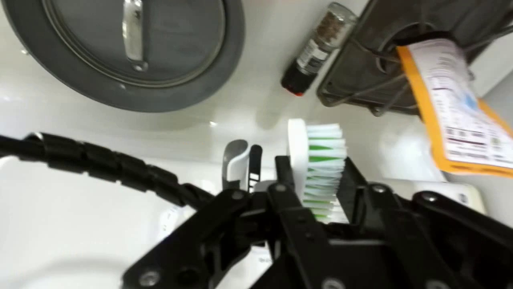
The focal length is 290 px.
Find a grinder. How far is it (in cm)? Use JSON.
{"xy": [316, 49], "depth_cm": 36.3}
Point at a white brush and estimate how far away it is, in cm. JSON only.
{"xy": [297, 152], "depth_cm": 16.2}
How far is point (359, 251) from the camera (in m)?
0.093
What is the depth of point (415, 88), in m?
0.313
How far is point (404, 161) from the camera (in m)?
0.576
